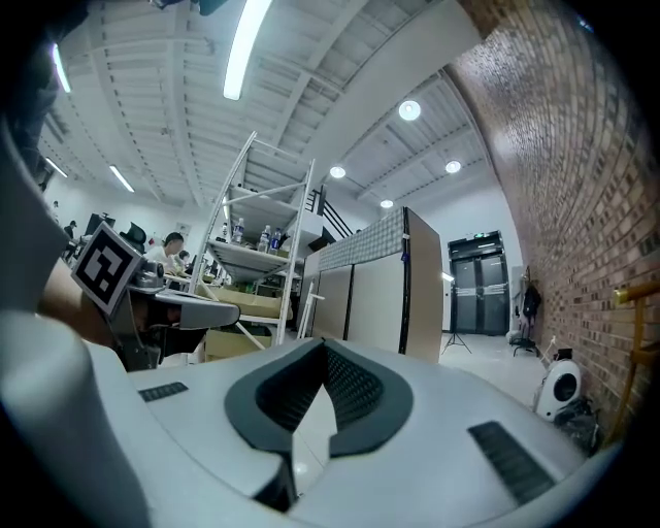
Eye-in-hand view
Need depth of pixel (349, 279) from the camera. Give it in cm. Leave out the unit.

213.6

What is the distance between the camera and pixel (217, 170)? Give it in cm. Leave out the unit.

248.4

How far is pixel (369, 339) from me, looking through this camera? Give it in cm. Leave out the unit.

152.5

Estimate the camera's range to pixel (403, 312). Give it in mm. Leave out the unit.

1247

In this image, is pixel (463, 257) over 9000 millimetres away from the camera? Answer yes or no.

no

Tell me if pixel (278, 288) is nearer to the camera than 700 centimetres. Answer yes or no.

yes

